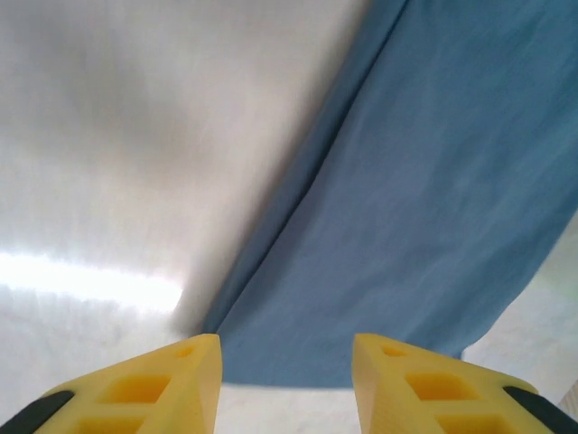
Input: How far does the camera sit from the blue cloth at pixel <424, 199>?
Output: 194 millimetres
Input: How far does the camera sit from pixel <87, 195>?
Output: 118 millimetres
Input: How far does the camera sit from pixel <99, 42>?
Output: 102 millimetres
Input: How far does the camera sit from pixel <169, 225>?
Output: 136 millimetres
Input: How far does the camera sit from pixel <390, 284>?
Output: 209 millimetres
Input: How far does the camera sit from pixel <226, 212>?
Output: 144 millimetres
